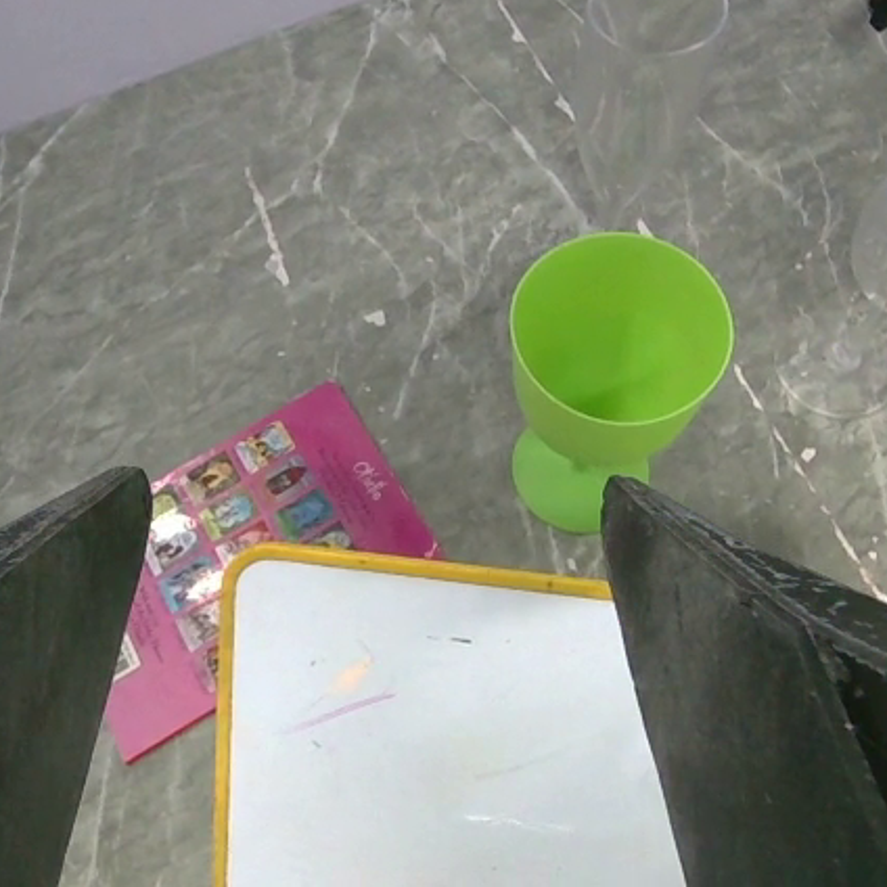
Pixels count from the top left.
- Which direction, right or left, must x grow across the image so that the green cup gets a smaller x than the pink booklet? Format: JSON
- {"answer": "left"}
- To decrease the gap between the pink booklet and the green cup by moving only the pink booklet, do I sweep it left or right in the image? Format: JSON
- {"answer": "right"}
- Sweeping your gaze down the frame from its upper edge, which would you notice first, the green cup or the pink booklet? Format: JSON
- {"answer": "the green cup"}
